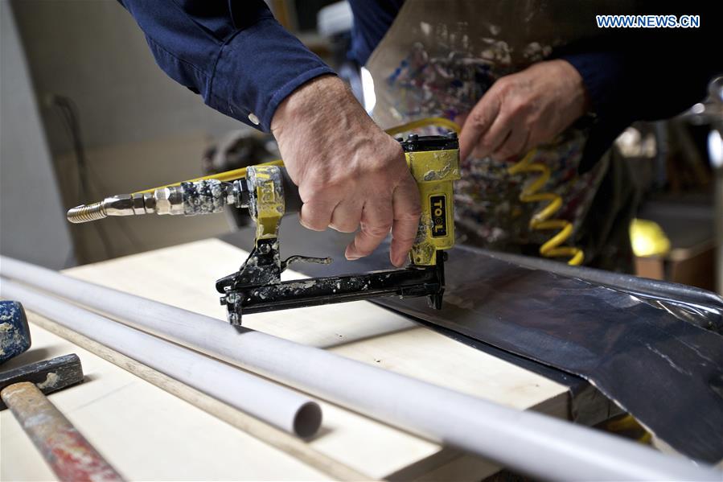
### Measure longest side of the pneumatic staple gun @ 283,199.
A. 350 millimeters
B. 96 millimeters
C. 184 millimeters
A

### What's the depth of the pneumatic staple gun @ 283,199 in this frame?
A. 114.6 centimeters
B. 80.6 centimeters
B

